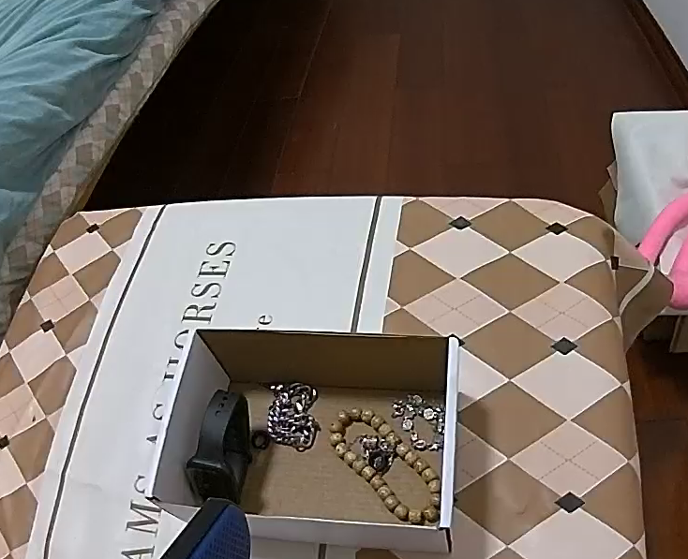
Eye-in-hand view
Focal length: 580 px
(1) Identify whichever of pixel (163, 430) and pixel (256, 87) lies farther from the camera.
Solution: pixel (256, 87)
(2) Check which of pixel (273, 119) and pixel (650, 374) is farther from the camera.
Solution: pixel (273, 119)
(3) Which of the two, pixel (343, 452) or pixel (86, 111), is further from the camera?
Solution: pixel (86, 111)
(4) what is distance of pixel (390, 82) to the camera
In metres, please. Digits only.
Solution: 1.448
